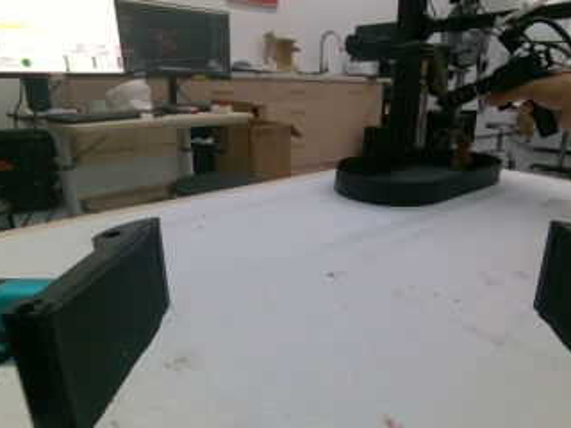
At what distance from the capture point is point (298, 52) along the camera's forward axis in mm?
3142

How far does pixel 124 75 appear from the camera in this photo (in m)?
1.695

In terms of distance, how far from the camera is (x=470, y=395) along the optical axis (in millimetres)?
168

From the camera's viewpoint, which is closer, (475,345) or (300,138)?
(475,345)

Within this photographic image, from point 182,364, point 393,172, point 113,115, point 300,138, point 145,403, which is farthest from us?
point 300,138

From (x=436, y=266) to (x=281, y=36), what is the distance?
10.152 feet

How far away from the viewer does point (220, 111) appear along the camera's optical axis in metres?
1.792

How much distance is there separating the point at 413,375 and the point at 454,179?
342 mm

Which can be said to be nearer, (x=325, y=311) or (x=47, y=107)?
(x=325, y=311)

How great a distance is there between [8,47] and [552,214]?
5.591 ft

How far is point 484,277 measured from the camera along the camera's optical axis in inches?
11.04

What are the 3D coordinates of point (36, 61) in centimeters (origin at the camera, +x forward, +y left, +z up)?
(146.0, 90.6, 55.8)

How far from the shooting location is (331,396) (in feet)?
0.556

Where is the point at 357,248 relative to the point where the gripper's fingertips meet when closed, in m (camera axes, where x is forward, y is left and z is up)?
(0.224, -0.046, -0.024)

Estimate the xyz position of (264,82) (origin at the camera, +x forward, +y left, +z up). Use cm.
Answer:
(267.3, 13.7, 90.5)

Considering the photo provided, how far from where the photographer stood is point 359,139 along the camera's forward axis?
339.7cm

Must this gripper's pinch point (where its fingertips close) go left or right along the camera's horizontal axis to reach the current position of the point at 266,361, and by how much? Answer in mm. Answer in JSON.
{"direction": "left", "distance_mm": 27}

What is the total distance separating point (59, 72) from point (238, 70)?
4.341ft

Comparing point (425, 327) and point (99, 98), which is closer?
point (425, 327)

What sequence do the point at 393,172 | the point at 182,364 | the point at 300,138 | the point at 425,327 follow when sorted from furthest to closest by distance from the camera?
the point at 300,138
the point at 393,172
the point at 425,327
the point at 182,364

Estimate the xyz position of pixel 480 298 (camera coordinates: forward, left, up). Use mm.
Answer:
(250, -131, -57)

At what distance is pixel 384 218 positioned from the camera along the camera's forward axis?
0.415 m

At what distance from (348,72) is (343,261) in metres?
3.441

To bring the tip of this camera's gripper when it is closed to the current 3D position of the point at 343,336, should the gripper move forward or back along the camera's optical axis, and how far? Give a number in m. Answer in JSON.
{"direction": "forward", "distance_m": 0.102}

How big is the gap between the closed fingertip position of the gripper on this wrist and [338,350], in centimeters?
11.1

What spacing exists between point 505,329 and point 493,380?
5.3 cm

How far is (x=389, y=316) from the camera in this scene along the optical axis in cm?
23.1
